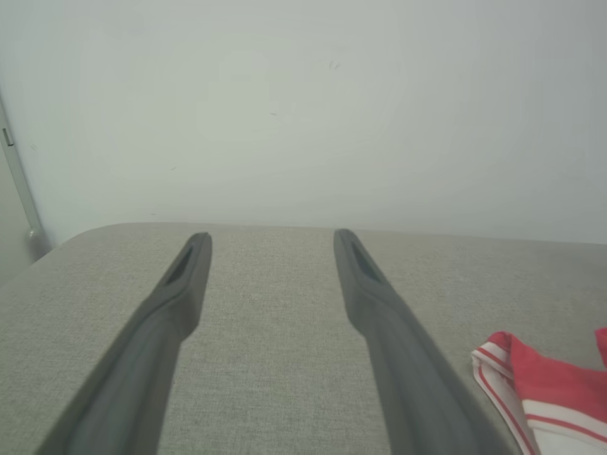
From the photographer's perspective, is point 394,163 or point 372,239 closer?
point 372,239

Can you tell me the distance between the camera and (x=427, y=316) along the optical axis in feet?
1.063

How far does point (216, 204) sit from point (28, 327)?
43.4 cm

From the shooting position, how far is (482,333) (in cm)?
30.8

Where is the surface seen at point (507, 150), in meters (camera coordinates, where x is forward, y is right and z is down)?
(0.642, 0.417, -0.158)

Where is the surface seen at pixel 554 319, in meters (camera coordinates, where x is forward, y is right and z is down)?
(0.331, 0.262, 0.096)

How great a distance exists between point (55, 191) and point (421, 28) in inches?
32.57

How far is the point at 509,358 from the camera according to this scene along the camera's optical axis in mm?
250

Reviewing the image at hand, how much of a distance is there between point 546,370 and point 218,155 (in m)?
0.593

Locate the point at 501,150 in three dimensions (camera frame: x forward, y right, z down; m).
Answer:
(0.641, 0.404, -0.158)

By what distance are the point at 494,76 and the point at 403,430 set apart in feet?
2.283

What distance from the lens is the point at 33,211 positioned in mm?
677

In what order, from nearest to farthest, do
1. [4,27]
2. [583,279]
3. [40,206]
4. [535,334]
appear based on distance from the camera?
[535,334] → [583,279] → [4,27] → [40,206]

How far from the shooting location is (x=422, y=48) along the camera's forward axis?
0.554m

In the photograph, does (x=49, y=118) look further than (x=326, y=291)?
Yes

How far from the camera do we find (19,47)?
526mm

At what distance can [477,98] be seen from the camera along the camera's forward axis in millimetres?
594

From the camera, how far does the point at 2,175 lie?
0.592 m

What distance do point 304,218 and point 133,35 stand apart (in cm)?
48.0

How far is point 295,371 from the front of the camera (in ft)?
0.843

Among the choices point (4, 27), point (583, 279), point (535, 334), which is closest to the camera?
point (535, 334)

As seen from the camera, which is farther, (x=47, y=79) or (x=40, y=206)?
(x=40, y=206)

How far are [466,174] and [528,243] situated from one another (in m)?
0.210
